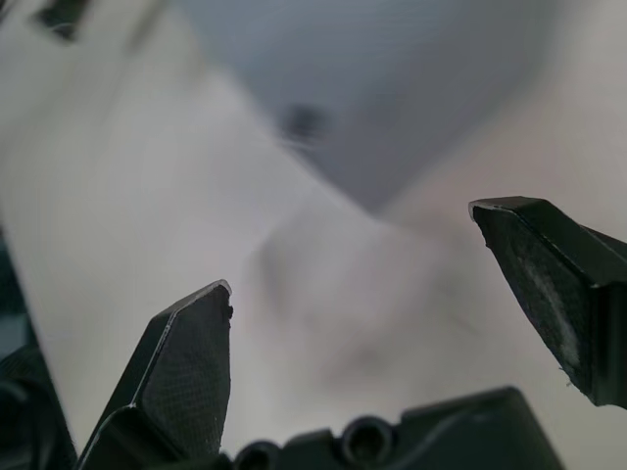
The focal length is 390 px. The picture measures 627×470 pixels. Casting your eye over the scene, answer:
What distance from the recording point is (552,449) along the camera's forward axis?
4.4 centimetres

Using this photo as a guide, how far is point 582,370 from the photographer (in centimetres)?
6.7

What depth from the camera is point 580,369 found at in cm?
6.7

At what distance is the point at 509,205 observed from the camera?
8.2cm

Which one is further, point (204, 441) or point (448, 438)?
point (204, 441)

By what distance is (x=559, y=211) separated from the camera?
75 millimetres

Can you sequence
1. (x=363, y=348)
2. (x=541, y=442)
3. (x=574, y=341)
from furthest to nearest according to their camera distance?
(x=363, y=348)
(x=574, y=341)
(x=541, y=442)

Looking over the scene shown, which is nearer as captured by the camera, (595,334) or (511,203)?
(595,334)

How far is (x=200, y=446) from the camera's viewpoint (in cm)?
7.0

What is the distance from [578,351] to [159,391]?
74 millimetres

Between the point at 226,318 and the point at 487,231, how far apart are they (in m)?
0.070

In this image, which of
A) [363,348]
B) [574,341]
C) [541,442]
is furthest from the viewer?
[363,348]

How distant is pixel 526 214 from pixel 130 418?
82mm

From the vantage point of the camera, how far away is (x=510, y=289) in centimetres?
9.2

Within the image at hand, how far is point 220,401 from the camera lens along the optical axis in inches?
3.23

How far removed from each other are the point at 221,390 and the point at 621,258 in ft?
0.264

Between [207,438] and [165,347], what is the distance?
0.020m

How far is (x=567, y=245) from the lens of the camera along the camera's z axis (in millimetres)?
68

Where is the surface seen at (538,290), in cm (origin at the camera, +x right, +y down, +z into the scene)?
(4.4, 1.2, 7.5)

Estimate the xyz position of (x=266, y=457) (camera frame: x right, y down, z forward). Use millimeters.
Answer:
(-7, 35, 58)

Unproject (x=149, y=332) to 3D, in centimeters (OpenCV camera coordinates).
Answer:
(-3.3, 2.0, 7.6)

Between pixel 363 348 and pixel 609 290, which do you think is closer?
pixel 609 290
